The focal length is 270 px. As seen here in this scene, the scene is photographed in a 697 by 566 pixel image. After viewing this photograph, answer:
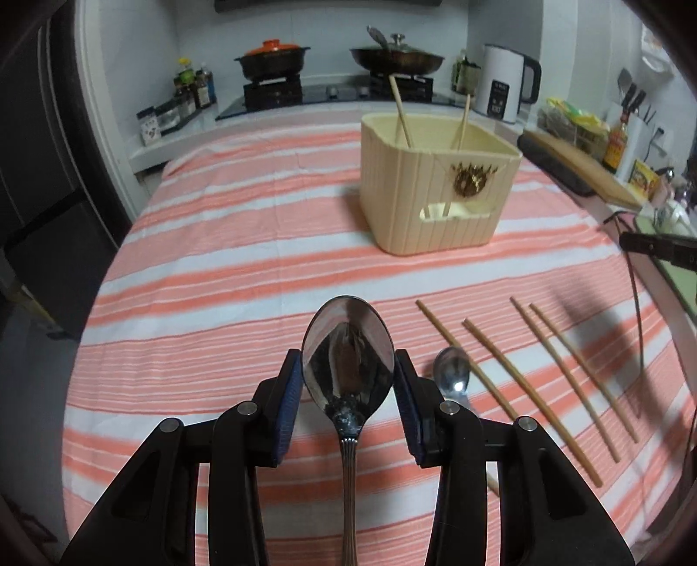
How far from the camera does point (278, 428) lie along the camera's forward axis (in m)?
0.07

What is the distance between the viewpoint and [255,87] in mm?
654

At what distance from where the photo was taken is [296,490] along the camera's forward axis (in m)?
0.15

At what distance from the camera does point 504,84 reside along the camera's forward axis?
496 mm

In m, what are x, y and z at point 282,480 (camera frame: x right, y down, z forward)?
(-0.046, 0.140, 0.155)

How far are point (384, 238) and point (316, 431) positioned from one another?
20.6 centimetres

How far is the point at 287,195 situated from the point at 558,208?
488 mm

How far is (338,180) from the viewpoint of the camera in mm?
401

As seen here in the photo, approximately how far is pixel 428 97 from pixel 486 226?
2.417 ft

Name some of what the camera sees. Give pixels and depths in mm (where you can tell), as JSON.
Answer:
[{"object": "lidded pan", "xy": [397, 59], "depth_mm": 583}, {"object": "dark pot", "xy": [272, 61]}, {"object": "large metal spoon", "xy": [349, 340], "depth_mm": 108}, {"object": "small spoon", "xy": [453, 377], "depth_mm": 189}, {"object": "white kettle", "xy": [505, 83], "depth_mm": 491}, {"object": "pink-and-white striped cloth", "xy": [262, 261], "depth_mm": 290}]

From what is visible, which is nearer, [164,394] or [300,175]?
[164,394]

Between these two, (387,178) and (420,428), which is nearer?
(420,428)

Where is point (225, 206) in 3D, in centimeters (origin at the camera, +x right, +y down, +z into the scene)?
(-18.3, -12.4, 36.6)

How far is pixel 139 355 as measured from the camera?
0.21m

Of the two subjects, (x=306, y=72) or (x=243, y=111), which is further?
(x=306, y=72)

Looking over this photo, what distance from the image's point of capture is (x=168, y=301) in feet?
0.84

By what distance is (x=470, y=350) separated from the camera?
0.22m
